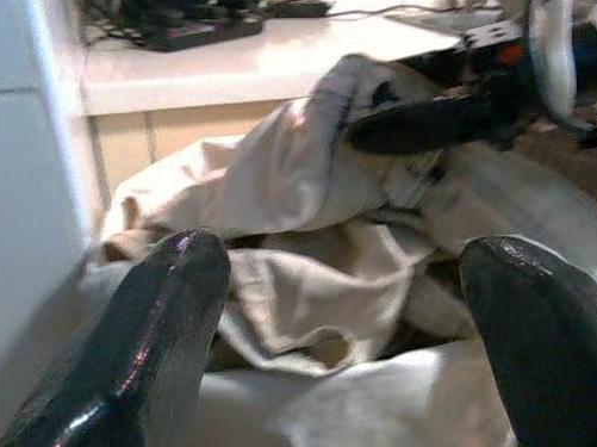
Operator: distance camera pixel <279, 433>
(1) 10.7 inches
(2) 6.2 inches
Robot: (1) 10.7 inches
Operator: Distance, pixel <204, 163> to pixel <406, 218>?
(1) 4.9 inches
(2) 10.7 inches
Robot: (2) 10.7 inches
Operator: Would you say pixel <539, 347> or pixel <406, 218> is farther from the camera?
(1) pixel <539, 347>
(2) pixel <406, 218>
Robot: (2) pixel <406, 218>
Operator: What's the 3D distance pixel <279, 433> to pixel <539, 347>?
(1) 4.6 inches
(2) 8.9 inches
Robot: (2) 8.9 inches
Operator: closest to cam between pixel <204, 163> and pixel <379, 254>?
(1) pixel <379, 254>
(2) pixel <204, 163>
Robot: (1) pixel <379, 254>
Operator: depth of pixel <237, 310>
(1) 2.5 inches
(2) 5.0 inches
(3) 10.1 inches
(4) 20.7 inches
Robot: (3) 10.1 inches
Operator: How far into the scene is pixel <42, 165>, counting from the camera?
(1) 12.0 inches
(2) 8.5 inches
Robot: (1) 12.0 inches
